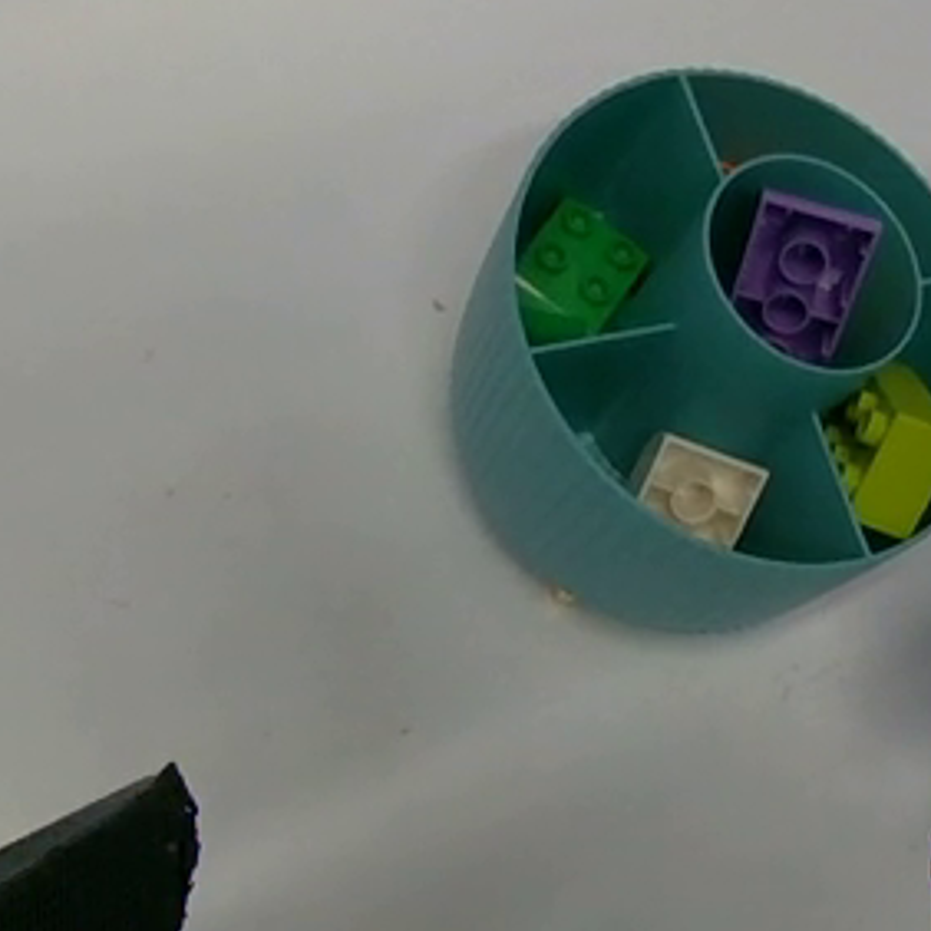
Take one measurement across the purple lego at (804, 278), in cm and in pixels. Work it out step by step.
Physical span ≈ 3.1 cm
Endpoints: (745, 260), (856, 294)
Apparent span = √((856 - 745)² + (294 - 260)²) = 116 px
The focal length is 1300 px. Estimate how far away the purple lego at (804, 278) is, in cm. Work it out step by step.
Distance from the camera = focal length × physical span / apparent span = 1300 × 3.1 / 116 = 34.7 cm
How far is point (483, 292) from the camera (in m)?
0.34
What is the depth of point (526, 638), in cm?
40.1
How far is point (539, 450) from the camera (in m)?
0.33
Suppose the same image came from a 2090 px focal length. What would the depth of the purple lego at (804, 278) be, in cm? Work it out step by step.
Distance from the camera = focal length × physical span / apparent span = 2090 × 3.1 / 116 = 55.9 cm
